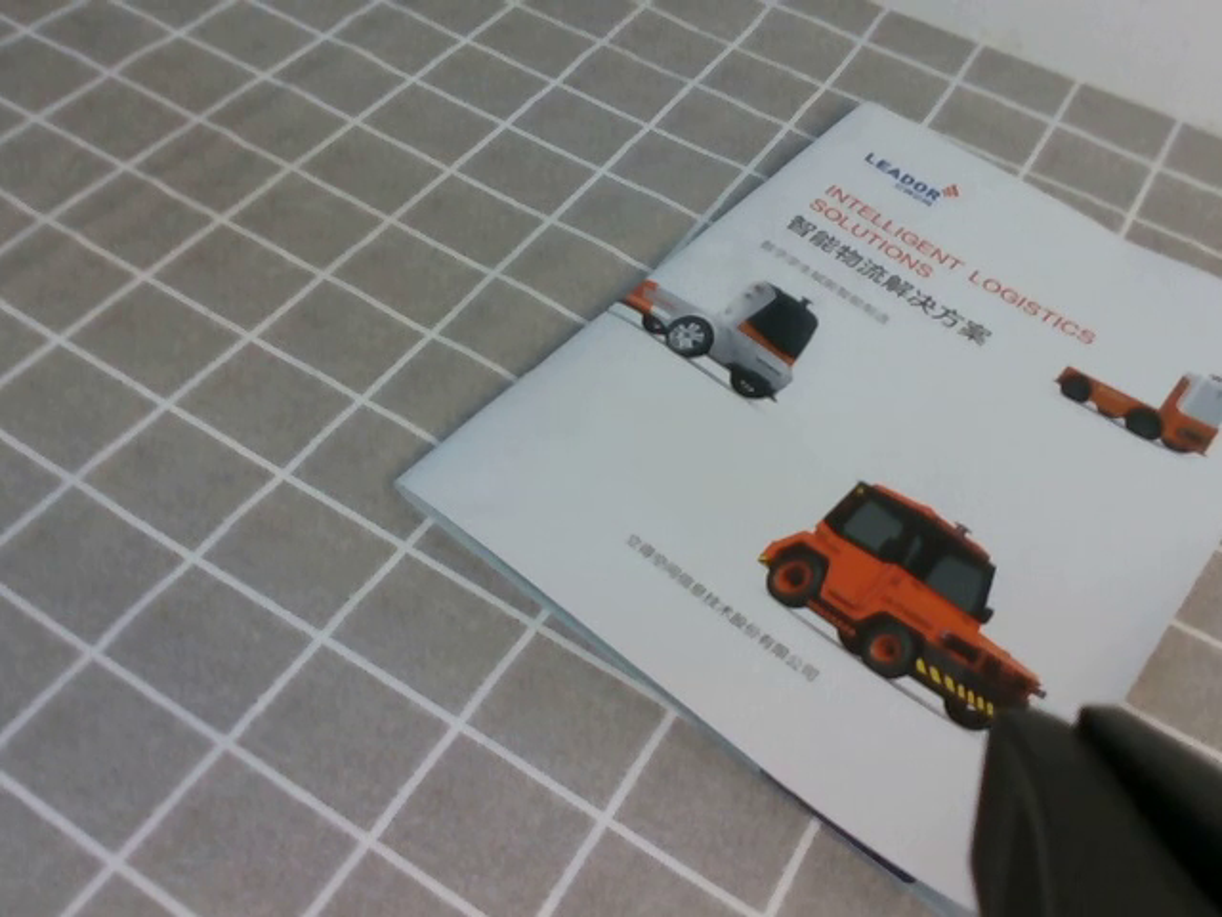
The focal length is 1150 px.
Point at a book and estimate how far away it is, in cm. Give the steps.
Location: (860, 457)
Edges: (653, 272), (1152, 649)
Size in pixels = √((1152 − 653)² + (649 − 272)²) = 625 px
Actual size ≈ 21.9 cm
Depth = focal length × actual size / size in pixels = 1150 × 21.9 / 625 = 40.3 cm
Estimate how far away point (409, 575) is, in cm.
35.8
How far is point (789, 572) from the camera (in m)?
0.371
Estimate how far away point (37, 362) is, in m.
0.390
